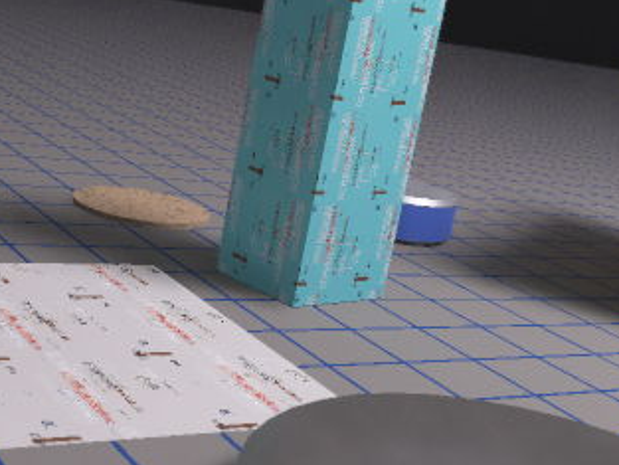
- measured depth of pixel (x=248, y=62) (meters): 1.97
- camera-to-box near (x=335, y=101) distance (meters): 0.61
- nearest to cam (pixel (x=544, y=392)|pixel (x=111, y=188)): pixel (x=544, y=392)
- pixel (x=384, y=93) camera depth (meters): 0.63
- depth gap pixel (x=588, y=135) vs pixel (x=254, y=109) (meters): 1.20
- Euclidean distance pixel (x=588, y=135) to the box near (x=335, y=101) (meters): 1.32
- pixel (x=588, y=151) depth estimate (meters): 1.64
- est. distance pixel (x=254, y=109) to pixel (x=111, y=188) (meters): 0.20
